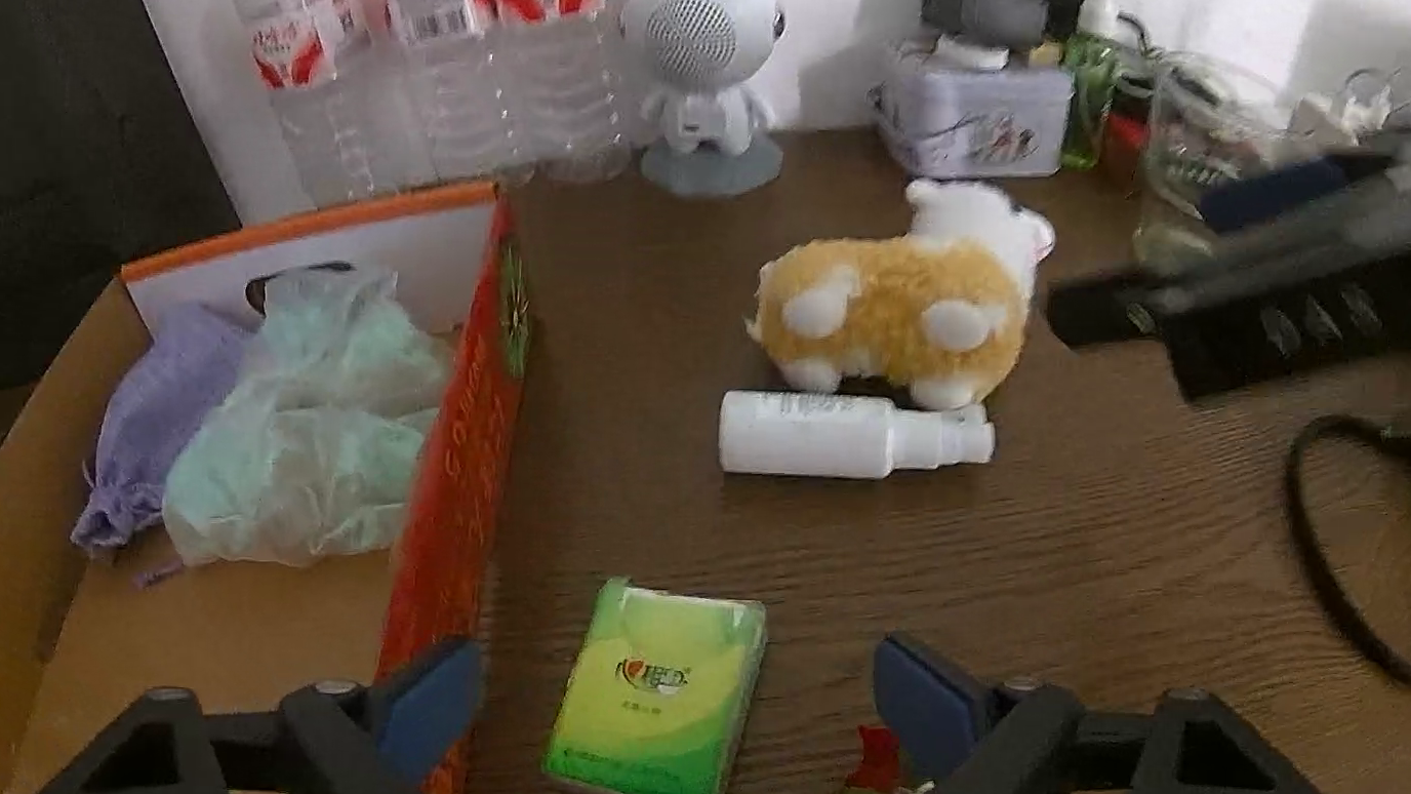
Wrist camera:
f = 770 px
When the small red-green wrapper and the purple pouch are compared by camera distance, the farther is the purple pouch.
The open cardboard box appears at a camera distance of 22 centimeters.
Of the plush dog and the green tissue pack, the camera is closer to the green tissue pack.
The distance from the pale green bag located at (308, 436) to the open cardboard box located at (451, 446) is 7 centimeters.
